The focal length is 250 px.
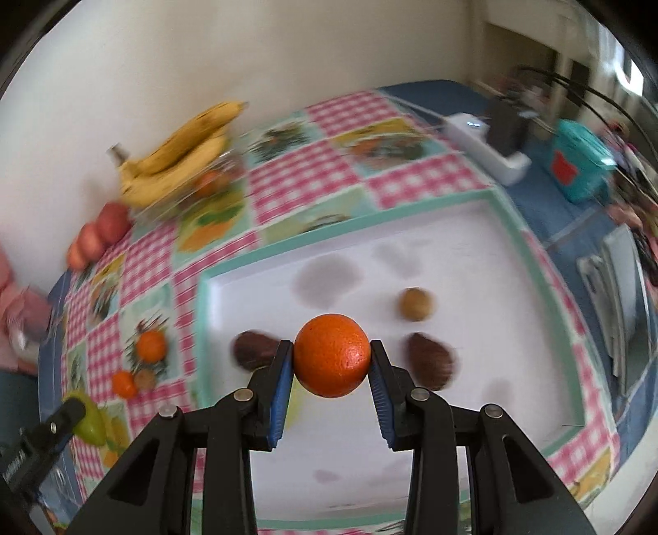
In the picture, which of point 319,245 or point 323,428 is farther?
point 319,245

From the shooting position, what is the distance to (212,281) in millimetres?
228

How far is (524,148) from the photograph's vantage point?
0.241 metres

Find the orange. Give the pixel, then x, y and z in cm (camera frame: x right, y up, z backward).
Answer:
(332, 355), at (0.2, -2.7, -9.1)

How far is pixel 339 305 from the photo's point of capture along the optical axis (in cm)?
20.5

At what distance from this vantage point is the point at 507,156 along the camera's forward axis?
0.200 meters

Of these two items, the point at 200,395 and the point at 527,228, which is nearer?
the point at 200,395

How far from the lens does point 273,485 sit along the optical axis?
0.500ft

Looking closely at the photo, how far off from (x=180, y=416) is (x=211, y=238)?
0.793ft

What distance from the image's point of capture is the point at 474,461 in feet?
0.169

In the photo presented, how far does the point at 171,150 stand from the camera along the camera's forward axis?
0.257m

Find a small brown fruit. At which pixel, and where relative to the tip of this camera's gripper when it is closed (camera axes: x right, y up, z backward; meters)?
(415,303), offset (0.061, 0.022, -0.041)

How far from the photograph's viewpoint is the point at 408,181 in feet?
0.777

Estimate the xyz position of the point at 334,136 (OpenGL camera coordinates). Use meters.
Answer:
(0.008, 0.205, -0.310)

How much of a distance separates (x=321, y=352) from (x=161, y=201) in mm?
299

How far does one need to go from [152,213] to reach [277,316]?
9.10 inches

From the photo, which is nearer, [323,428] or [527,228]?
[323,428]

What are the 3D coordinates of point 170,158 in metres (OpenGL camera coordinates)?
(-0.215, 0.170, -0.266)

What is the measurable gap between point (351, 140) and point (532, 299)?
0.281 meters
